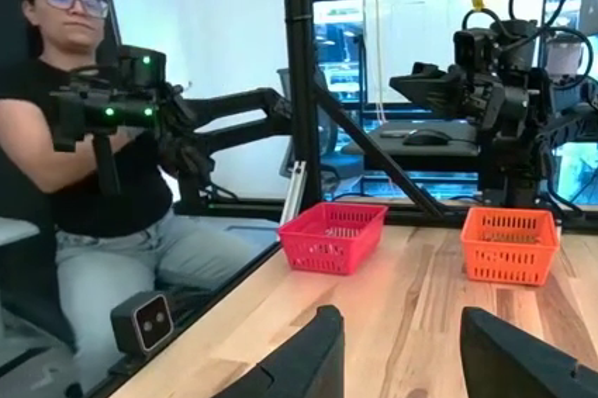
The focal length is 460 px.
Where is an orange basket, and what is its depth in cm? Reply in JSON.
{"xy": [518, 231], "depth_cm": 65.8}
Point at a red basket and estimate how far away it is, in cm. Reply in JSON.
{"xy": [331, 238], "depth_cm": 57.3}
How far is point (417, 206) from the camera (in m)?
0.787
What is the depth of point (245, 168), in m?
3.485
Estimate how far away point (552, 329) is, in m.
0.457
